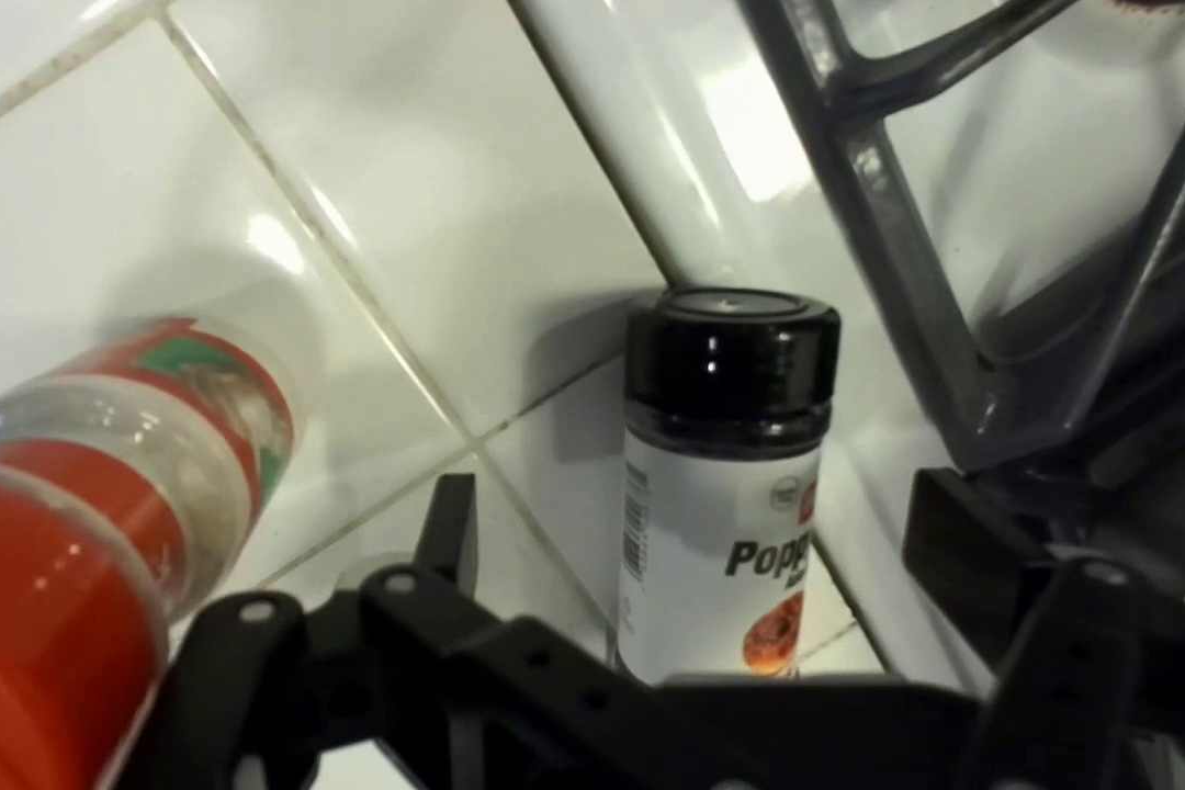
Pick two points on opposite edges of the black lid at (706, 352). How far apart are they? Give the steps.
Real span ≈ 4.1 cm
Opposite edges: (626, 349), (835, 359)
Span in pixels = √((835 − 626)² + (359 − 349)²) = 209 px
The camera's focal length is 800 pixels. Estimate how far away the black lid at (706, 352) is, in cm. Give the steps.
Distance = focal length × real span / span in pixels = 800 × 4.1 / 209 = 15.7 cm
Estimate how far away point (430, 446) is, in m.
0.190
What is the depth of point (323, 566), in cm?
19.4
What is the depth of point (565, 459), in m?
0.197
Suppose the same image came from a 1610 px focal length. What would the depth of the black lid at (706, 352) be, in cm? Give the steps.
Distance = focal length × real span / span in pixels = 1610 × 4.1 / 209 = 31.6 cm
